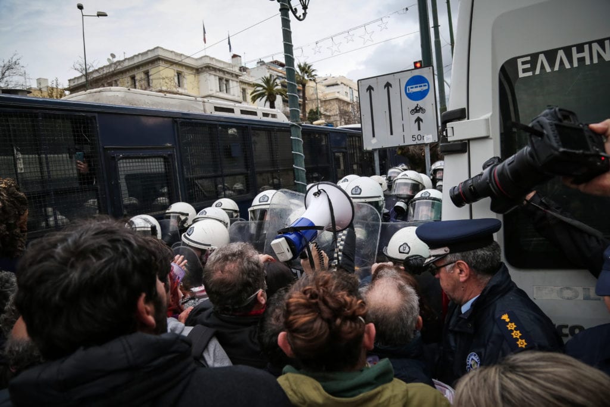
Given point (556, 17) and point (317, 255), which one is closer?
point (556, 17)

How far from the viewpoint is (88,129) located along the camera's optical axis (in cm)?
590

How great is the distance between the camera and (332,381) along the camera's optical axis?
4.51 ft

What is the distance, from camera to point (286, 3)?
4.07 m

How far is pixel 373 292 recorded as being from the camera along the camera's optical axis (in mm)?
2076

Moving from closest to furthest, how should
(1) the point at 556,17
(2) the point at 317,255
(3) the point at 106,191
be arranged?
(1) the point at 556,17, (2) the point at 317,255, (3) the point at 106,191

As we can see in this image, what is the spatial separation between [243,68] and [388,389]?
2200 inches

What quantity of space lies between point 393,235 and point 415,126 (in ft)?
6.52

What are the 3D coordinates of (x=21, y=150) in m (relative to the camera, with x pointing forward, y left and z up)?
(5.08, 3.69, 0.69)

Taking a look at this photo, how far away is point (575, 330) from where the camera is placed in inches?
77.5

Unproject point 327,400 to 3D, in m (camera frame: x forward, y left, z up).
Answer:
(1.31, -0.07, -0.66)

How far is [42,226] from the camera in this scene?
518cm

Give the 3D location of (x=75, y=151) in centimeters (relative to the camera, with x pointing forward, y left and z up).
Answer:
(573, 336, 76)

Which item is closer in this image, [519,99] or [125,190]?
[519,99]

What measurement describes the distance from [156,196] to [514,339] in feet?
20.3

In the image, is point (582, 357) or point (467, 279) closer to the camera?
point (582, 357)

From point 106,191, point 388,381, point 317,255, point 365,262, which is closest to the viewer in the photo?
point 388,381

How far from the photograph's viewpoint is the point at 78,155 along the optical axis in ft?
18.9

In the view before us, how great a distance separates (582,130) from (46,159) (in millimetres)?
5984

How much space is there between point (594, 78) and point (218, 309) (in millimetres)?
2215

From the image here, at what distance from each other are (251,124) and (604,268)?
782cm

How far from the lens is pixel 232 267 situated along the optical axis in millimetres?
2145

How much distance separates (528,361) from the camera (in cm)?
101
